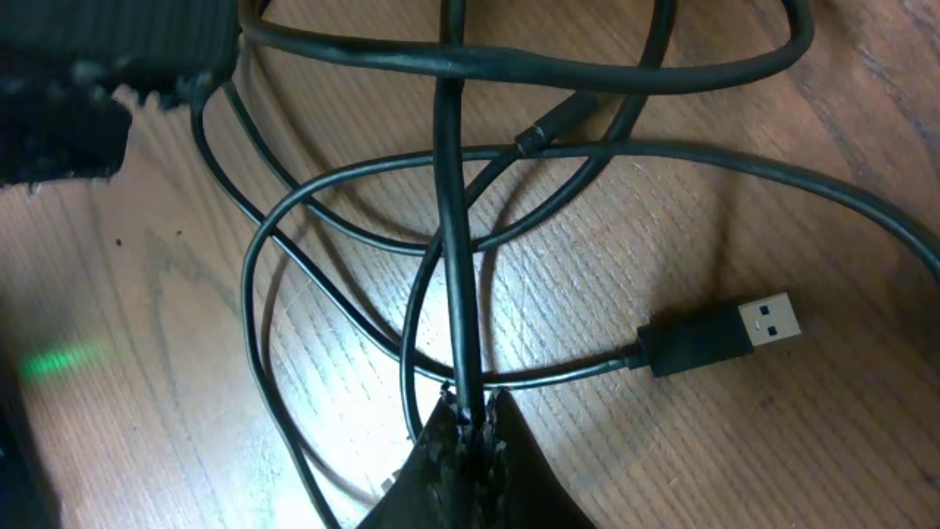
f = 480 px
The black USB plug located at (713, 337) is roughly 1.4 centimetres across.
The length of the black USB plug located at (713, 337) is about 4.2 centimetres.
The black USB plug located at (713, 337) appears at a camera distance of 13.2 centimetres.
